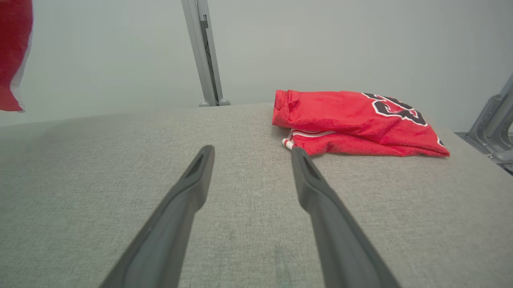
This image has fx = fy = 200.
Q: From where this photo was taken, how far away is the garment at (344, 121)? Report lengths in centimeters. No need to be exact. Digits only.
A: 24
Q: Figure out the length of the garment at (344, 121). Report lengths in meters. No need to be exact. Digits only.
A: 0.21
